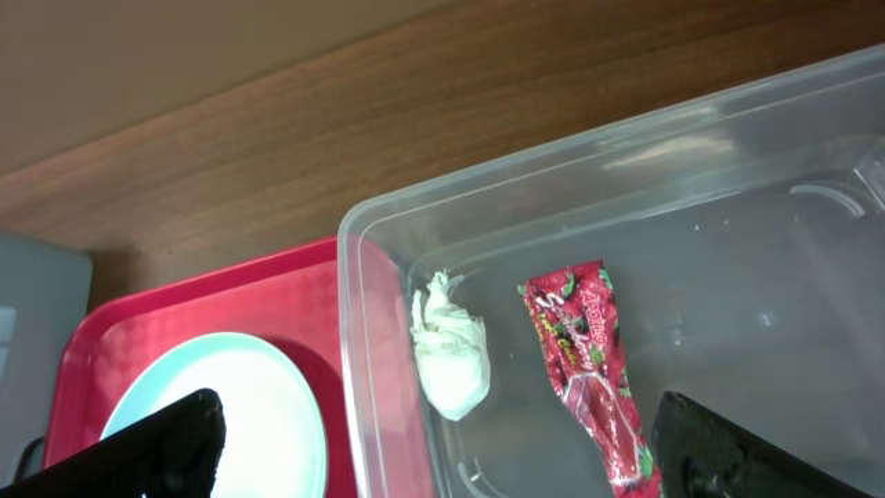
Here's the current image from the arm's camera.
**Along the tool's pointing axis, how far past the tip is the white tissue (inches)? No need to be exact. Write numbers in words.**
Six inches

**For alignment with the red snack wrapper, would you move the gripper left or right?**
Right

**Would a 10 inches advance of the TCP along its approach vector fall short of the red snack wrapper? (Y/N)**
N

